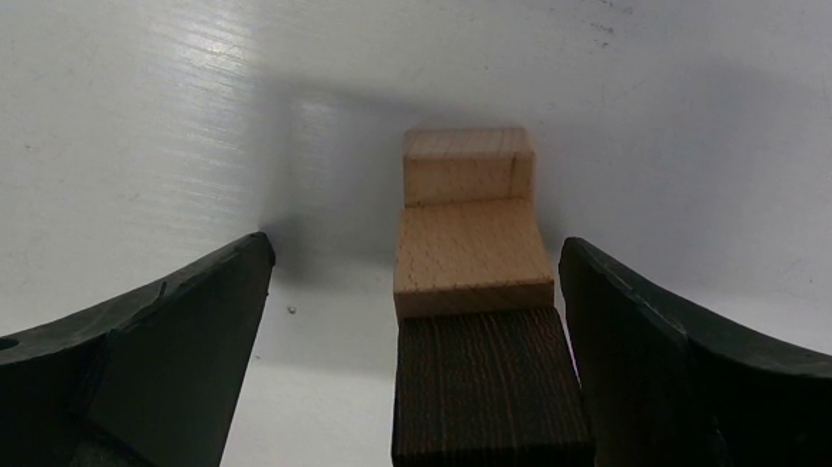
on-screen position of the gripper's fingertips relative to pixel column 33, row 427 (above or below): Above.
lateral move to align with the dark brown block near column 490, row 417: Right: 14 millimetres.
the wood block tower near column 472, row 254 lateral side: Right.
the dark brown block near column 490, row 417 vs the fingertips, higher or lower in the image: Lower.
